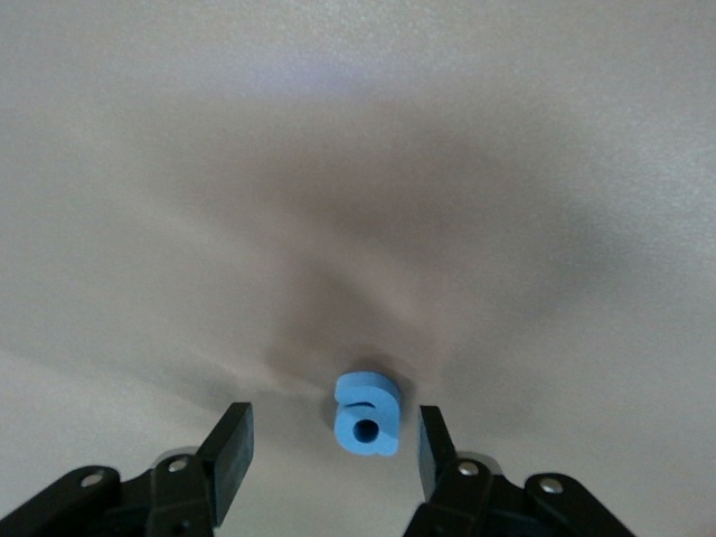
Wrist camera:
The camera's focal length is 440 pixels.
the blue letter at 367,414 camera depth: 156 mm
the point at 359,398 depth from viewpoint: 154 mm
depth of the point at 471,307: 146 mm
viewer distance to the point at 387,368: 158 mm
d(the blue letter at 367,414, the point at 698,453): 131 mm
depth reading for the point at 182,511: 88 mm
the point at 76,219 z-depth: 139 mm
the point at 698,453 distance to camera: 167 mm
